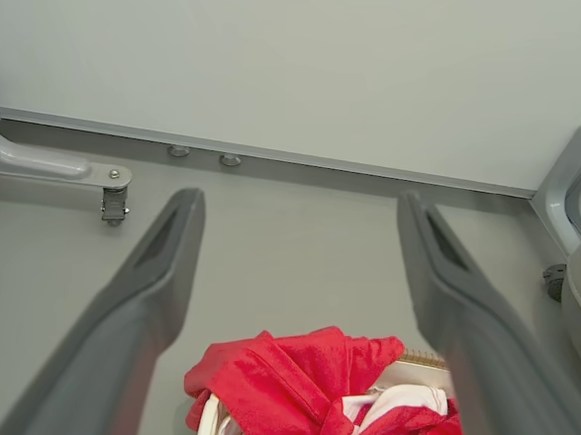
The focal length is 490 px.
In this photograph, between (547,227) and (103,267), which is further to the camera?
(547,227)

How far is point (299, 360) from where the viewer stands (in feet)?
1.563

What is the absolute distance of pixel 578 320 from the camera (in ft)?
2.205

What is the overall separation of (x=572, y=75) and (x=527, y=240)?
0.327m

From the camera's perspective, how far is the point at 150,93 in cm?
78.8

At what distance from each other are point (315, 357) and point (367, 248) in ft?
1.317

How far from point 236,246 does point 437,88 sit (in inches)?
16.72

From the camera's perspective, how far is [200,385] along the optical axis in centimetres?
45.4

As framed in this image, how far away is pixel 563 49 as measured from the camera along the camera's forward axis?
75.1 centimetres

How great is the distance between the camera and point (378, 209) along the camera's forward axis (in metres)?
0.943

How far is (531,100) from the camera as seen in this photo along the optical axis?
80.8cm

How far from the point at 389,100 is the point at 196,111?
0.326 m

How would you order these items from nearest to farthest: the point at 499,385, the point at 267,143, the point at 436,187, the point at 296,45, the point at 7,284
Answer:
the point at 499,385 → the point at 7,284 → the point at 296,45 → the point at 267,143 → the point at 436,187

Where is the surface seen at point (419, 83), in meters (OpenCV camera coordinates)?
(0.213, -0.222, 0.787)

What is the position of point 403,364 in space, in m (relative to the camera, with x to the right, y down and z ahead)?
(0.121, 0.156, 0.511)

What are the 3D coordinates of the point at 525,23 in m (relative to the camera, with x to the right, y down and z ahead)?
(0.359, -0.298, 0.722)

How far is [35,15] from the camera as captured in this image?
700 mm

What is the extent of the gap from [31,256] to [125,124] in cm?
27.2

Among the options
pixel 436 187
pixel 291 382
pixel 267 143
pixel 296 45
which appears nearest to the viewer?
pixel 291 382

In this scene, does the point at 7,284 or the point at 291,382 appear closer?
the point at 291,382

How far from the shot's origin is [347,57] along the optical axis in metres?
0.755

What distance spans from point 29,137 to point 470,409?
944 mm
